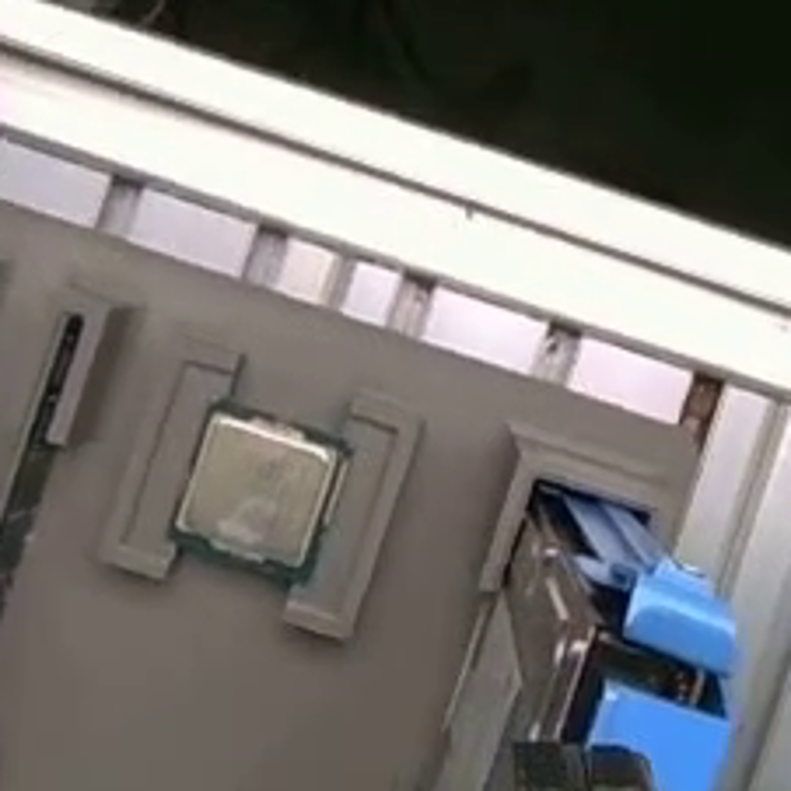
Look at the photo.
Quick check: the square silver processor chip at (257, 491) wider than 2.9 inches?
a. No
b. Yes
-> a
